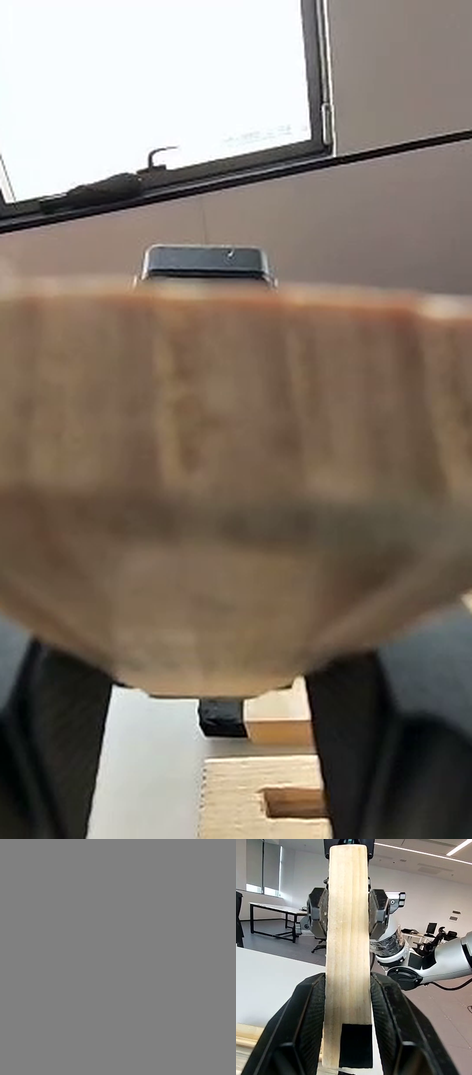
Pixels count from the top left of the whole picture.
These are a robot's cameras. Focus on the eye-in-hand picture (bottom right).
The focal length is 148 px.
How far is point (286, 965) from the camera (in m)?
0.62
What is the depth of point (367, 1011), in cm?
9.0
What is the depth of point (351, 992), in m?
0.09
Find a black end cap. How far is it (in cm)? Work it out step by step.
Pixel: (356, 1045)
Edge pixels: (340, 1046), (371, 1046)
Span in the image = 371 - 340 = 31 px
Actual span ~ 1.8 cm
Distance from the camera = focal length * actual span / span in the image = 148 * 1.8 / 31 = 8.6 cm
